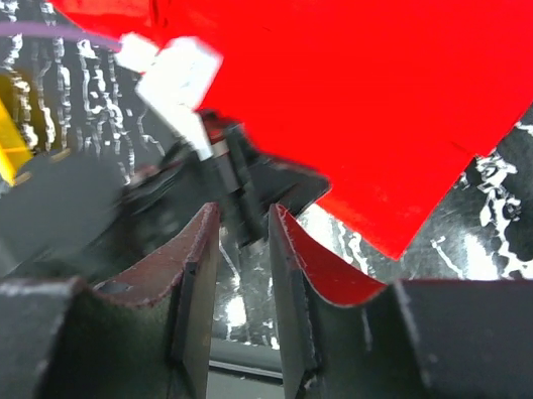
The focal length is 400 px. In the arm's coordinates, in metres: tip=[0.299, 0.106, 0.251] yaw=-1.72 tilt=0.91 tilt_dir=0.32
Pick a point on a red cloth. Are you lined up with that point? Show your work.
Red cloth: at (381, 65)
Where the gripper would land if it went straight down: (379, 161)
Error right in the image ≈ 0.002 m
Error up in the image ≈ 0.084 m
Image right, in the arm's axes = (cos(yaw), sin(yaw)) = (cos(-1.72), sin(-1.72)) = (-0.149, -0.989)
Image up, in the arm's axes = (-sin(yaw), cos(yaw)) = (0.989, -0.149)
Move = error right × image right + error up × image up = 0.002 × (-0.149, -0.989) + 0.084 × (0.989, -0.149) = (0.083, -0.014) m
New position = tip + move = (0.299, 0.106) + (0.083, -0.014) = (0.382, 0.092) m
Distance to move = √(0.083² + (-0.014)²) = 0.084 m
Lined up (within 0.02 m)? 0.084 ≥ 0.02, so no
